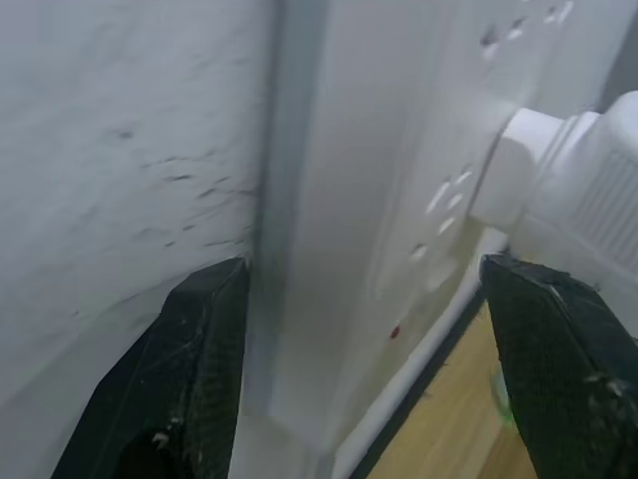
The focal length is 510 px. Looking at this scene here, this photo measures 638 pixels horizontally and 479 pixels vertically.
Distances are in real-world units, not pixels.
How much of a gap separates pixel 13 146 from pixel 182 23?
0.028 metres

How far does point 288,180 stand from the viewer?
8.8 centimetres

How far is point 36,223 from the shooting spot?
0.061m

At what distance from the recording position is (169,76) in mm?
66

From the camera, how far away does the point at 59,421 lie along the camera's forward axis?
0.253 feet

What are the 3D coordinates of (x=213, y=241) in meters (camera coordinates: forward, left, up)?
(0.088, 0.018, 0.000)

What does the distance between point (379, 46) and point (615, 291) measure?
0.060 metres

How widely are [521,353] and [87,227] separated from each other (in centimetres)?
6.9

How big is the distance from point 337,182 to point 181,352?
38 mm

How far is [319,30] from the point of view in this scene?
0.234 ft

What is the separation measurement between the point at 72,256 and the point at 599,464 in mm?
72

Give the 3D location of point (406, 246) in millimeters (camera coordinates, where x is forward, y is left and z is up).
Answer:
(94, -16, -1)

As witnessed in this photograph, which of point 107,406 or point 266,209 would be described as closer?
point 107,406

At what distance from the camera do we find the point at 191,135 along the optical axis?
74 millimetres

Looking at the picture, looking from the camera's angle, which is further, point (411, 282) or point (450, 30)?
point (411, 282)

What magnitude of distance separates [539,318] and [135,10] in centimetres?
7.0

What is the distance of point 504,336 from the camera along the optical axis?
89 millimetres

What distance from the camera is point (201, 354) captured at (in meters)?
0.071

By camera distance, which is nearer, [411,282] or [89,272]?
[89,272]

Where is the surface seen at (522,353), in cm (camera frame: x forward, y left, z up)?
(8.3, -3.3, -1.9)

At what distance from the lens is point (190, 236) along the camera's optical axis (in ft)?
0.274
